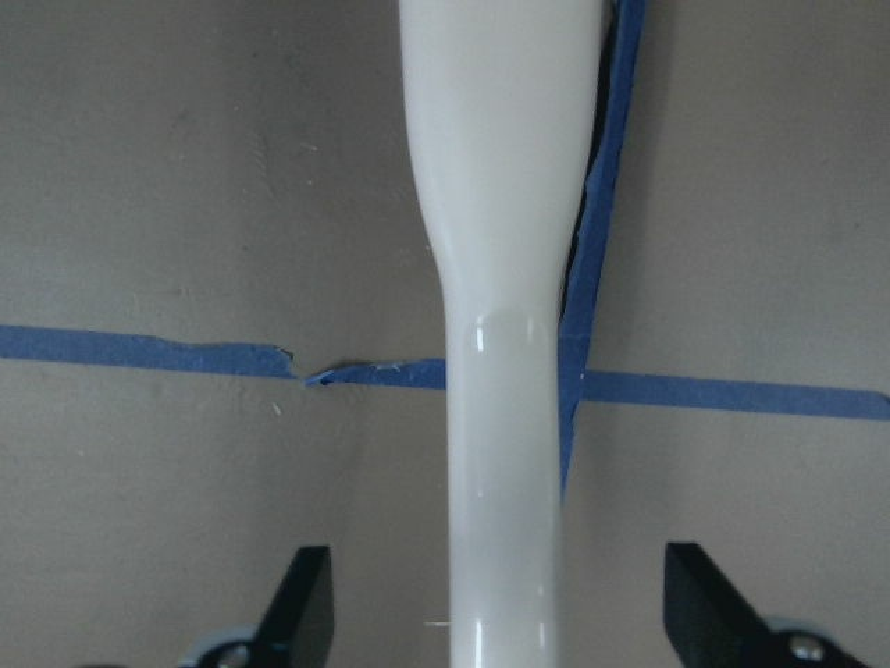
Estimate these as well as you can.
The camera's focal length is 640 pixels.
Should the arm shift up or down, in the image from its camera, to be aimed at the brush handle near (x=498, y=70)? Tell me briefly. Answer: Up, toward the brush handle near (x=498, y=70).
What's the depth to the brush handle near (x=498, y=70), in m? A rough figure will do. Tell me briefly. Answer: 0.12 m from the camera.
